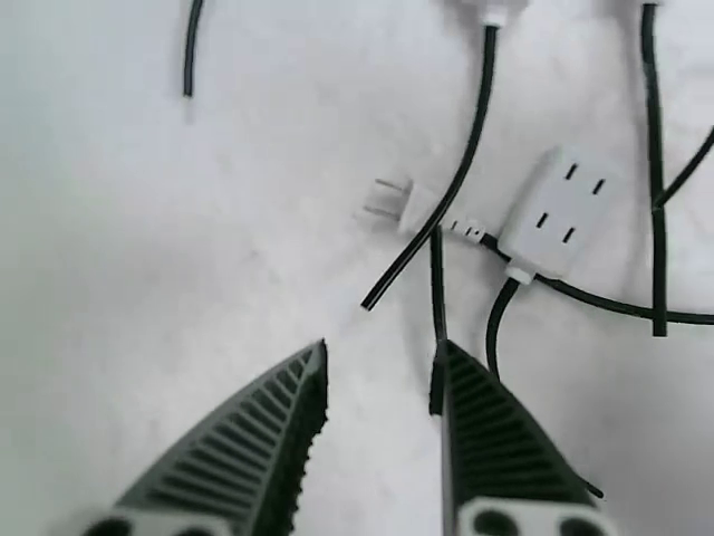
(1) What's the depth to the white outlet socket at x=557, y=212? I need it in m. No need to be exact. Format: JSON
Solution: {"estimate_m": 0.21}
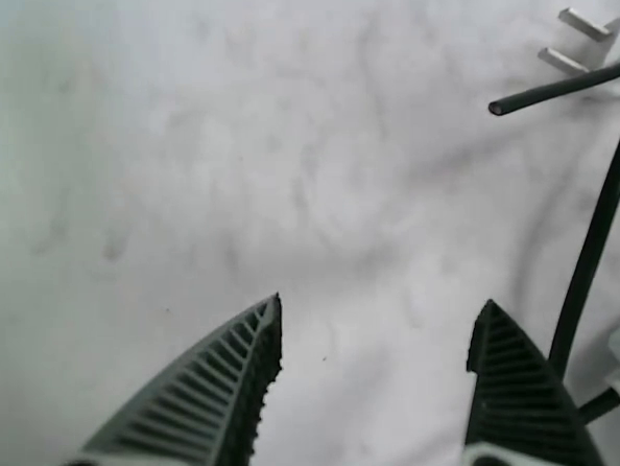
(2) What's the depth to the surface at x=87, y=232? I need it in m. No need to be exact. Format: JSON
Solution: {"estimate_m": 0.15}
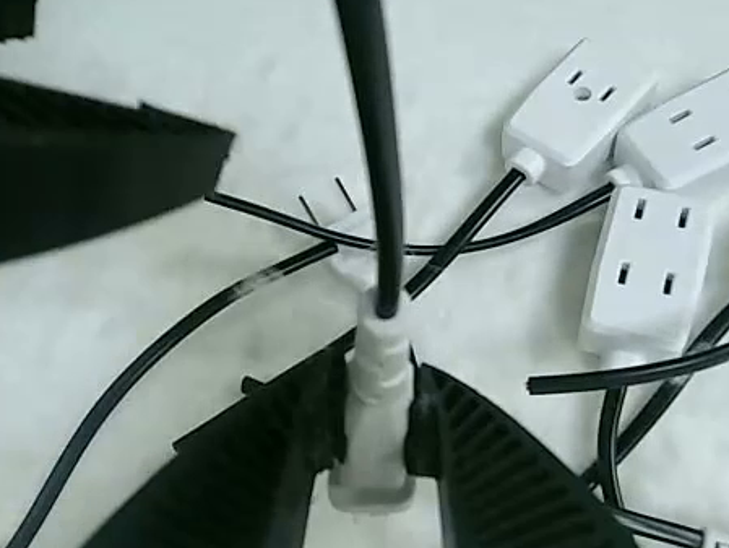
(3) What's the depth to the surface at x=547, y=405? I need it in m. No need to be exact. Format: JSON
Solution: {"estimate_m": 0.21}
